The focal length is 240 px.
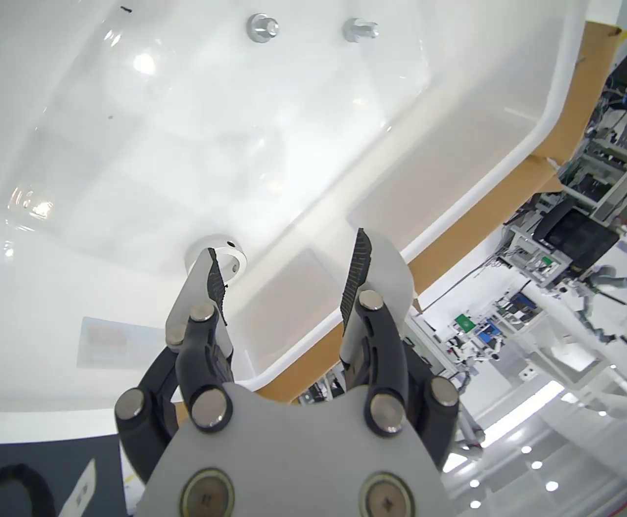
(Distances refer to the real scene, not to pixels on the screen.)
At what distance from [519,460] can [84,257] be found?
7.081 meters

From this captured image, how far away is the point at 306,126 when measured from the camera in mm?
169

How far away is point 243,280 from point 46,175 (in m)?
0.164

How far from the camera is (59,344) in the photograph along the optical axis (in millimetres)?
191

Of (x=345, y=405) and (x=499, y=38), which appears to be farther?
(x=499, y=38)

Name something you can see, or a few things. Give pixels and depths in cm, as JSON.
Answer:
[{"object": "silver collar", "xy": [226, 248], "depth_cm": 19.4}]

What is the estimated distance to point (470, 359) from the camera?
557.0cm

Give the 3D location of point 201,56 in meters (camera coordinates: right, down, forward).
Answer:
(-0.051, -0.100, 0.118)

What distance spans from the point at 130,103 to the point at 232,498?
0.162 metres

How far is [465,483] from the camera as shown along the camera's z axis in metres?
4.125

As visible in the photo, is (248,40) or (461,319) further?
(461,319)

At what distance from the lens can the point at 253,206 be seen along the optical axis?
0.194 m

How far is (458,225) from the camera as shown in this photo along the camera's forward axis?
0.388m

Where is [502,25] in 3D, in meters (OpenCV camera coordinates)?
(0.186, -0.206, 0.187)

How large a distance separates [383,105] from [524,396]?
23.649 ft

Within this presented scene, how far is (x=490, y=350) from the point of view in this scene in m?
5.406

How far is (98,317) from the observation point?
193 mm

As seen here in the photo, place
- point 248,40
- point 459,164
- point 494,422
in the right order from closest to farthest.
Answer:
point 248,40
point 459,164
point 494,422
